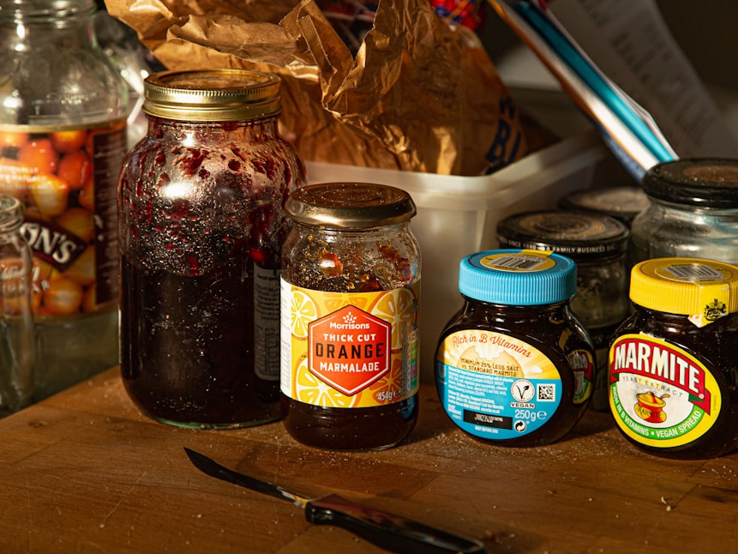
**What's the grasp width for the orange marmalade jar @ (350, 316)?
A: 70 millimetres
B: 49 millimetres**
A: 70 millimetres

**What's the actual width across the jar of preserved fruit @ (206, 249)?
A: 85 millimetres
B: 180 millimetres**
A: 85 millimetres

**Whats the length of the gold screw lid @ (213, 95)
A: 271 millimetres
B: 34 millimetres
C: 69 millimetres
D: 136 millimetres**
C: 69 millimetres

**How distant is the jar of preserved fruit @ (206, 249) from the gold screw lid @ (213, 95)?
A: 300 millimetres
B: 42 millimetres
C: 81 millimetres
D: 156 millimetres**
C: 81 millimetres

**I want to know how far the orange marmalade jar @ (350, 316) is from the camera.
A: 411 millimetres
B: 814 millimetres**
B: 814 millimetres

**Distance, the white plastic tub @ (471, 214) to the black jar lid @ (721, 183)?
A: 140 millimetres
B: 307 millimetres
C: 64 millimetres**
A: 140 millimetres

